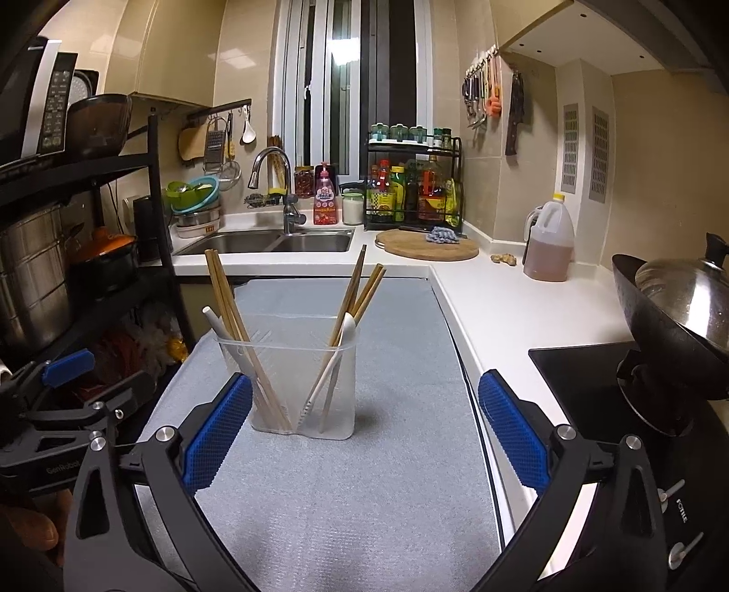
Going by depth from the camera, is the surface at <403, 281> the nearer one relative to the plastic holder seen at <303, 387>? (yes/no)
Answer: no
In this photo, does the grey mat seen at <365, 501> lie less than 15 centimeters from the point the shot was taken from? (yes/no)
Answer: no
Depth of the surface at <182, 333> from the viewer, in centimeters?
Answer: Estimated at 84.6 centimeters.
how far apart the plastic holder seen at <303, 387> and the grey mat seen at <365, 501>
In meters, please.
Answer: They're about 0.147 meters apart.
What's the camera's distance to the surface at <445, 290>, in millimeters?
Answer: The surface at <445, 290> sits about 602 millimeters away.
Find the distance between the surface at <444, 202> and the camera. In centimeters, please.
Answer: 106.3 centimeters.
